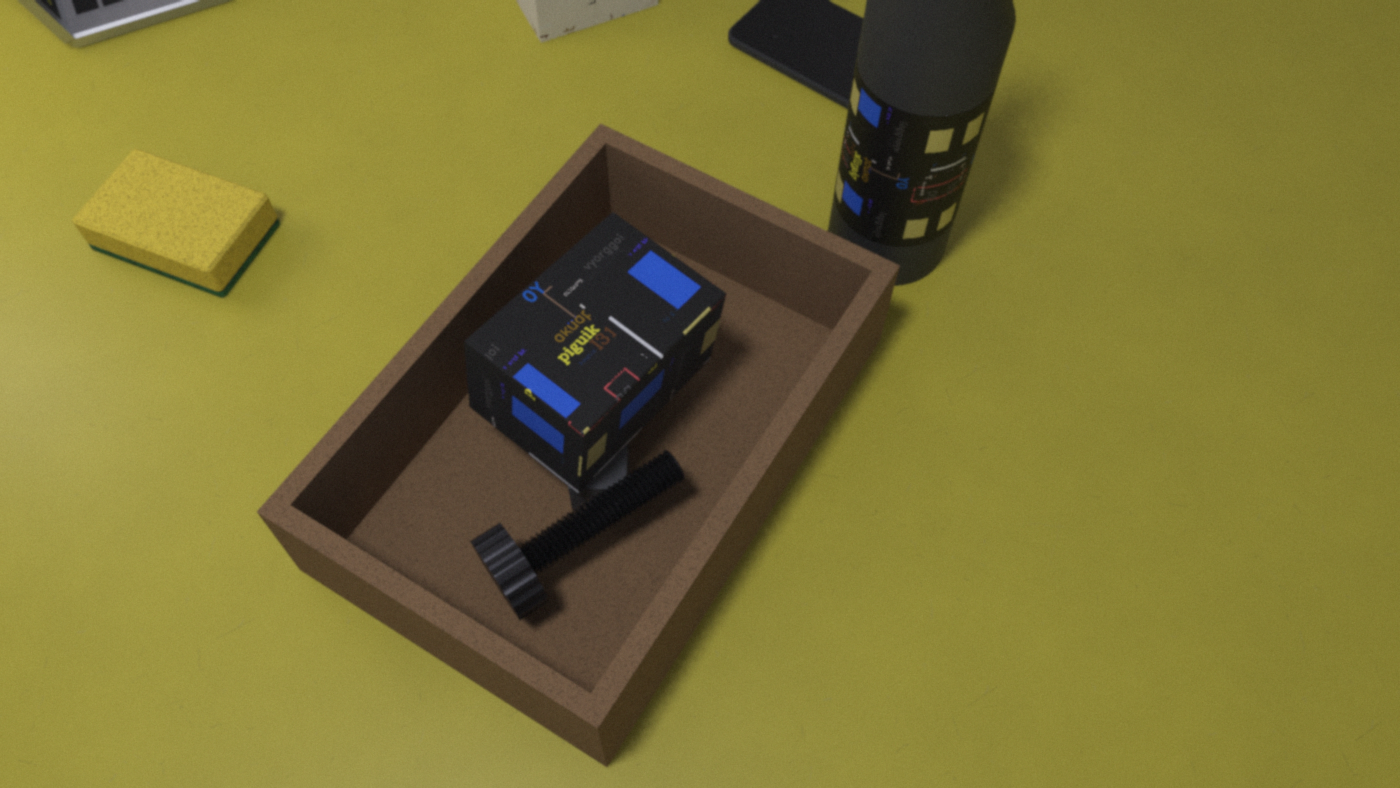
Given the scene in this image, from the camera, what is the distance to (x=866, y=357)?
2.304 feet

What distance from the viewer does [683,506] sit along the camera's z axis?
0.66 metres

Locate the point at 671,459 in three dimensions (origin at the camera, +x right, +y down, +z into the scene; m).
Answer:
(-0.015, 0.035, 0.620)

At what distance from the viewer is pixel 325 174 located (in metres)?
0.78

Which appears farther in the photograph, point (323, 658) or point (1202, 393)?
point (1202, 393)

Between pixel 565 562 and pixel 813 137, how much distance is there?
346mm

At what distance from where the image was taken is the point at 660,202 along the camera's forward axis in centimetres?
71.2

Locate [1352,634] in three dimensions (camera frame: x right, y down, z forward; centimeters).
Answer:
(34.8, 12.8, 62.6)

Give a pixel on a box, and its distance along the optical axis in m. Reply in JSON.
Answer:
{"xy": [592, 350], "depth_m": 0.588}

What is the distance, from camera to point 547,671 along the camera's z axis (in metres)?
0.53

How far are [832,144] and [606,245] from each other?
24.1cm

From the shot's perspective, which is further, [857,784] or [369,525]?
[369,525]

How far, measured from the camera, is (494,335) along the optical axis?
1.920ft

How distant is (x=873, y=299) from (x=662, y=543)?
17.6 centimetres

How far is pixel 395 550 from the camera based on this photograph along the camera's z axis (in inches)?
25.19

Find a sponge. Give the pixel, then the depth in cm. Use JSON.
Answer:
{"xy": [178, 222], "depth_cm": 71.9}

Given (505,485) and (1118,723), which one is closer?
(1118,723)

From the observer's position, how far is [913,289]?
0.74 meters

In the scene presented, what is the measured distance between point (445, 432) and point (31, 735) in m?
0.26
